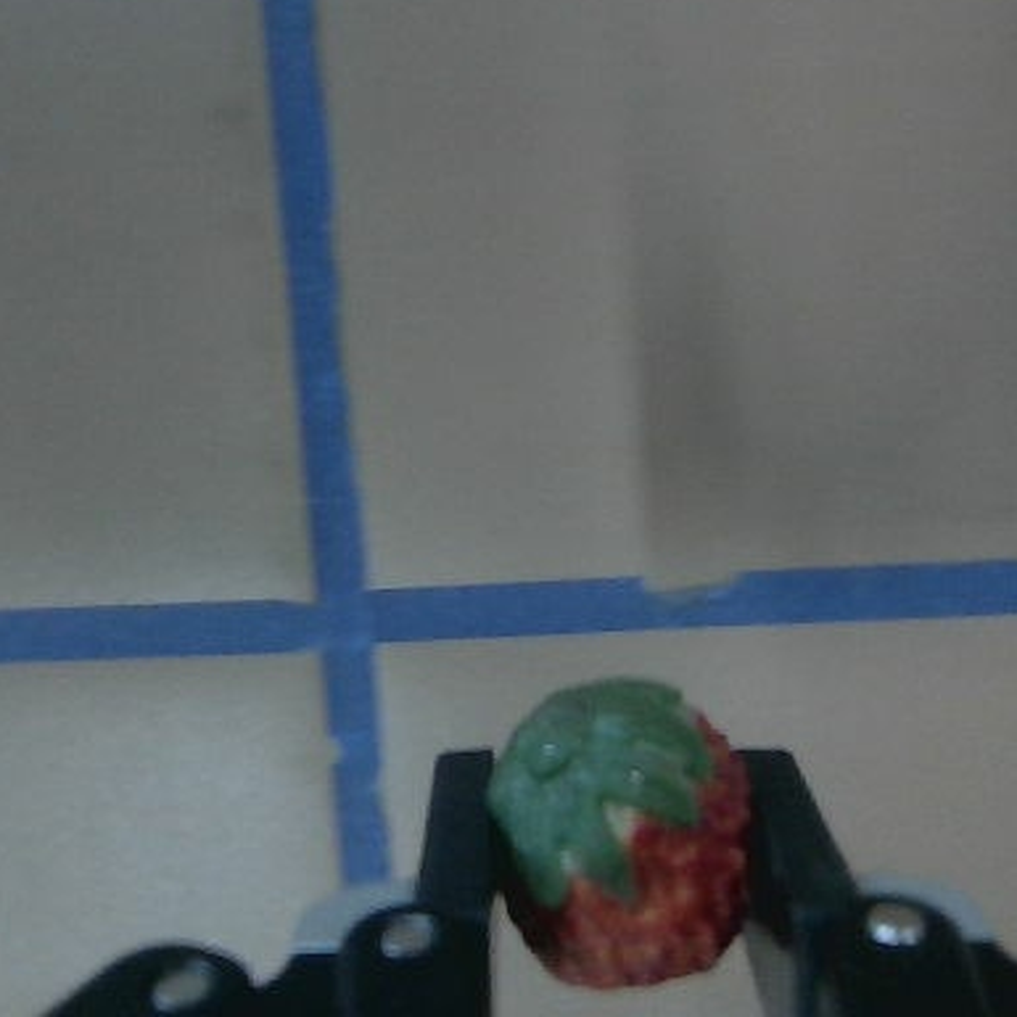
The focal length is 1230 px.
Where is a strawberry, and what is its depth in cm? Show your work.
Pixel: (619, 806)
Endpoints: (511, 852), (748, 811)
Span in the image = √((748 − 511)² + (852 − 811)²) = 241 px
Real span ≈ 2.6 cm
Depth = focal length × real span / span in the image = 1230 × 2.6 / 241 = 13.3 cm
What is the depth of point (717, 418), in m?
0.212
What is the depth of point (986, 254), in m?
0.207
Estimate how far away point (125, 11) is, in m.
0.211
